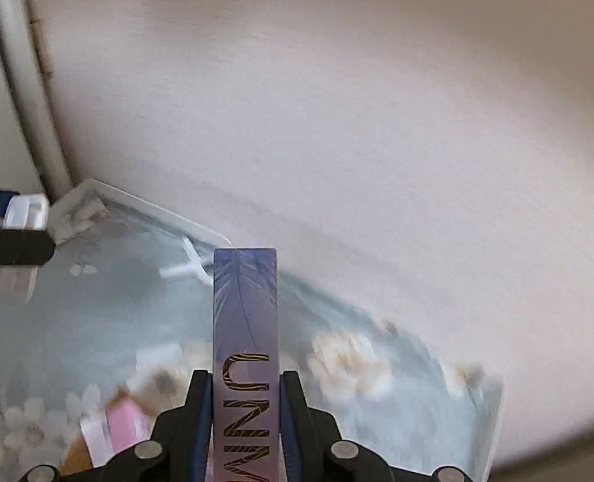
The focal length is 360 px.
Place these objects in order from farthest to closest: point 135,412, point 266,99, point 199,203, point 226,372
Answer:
point 199,203 > point 266,99 > point 135,412 > point 226,372

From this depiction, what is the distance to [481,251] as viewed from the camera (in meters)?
0.284

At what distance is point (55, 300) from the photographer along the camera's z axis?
0.364 meters

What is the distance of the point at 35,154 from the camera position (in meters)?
0.427

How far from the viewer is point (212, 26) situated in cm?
26.2

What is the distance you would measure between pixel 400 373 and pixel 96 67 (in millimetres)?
506

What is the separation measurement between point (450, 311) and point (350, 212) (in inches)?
5.70

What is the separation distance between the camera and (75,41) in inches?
12.71

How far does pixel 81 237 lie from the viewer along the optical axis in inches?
17.26

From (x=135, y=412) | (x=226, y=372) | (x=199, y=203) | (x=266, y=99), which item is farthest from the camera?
(x=199, y=203)

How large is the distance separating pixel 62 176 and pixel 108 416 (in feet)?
1.407

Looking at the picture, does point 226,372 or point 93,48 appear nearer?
point 226,372

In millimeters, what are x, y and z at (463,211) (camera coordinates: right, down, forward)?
(140, -28, 274)

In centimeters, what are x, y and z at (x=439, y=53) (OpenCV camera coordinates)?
(10.4, -13.3, 21.1)

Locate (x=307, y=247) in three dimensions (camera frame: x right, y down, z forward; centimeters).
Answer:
(1.2, 0.6, 38.4)

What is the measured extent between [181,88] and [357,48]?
0.590 feet

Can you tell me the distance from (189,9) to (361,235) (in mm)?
265

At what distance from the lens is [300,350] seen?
1.230ft

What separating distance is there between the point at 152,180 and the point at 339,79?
0.282 metres

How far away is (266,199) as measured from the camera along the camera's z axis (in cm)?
36.7

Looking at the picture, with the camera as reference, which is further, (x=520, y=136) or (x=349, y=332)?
(x=349, y=332)

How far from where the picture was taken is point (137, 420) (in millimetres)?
210

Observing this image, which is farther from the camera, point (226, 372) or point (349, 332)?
point (349, 332)
